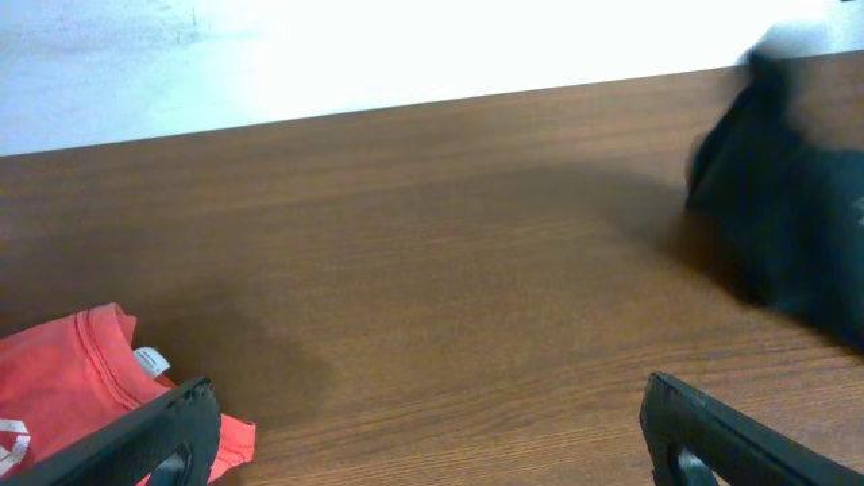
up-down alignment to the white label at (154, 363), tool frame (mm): down 135
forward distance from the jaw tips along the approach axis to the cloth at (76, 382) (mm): 145
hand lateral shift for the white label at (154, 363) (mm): left 193
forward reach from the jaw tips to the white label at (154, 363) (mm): 163
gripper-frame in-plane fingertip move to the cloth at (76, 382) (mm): left 235, then down 136
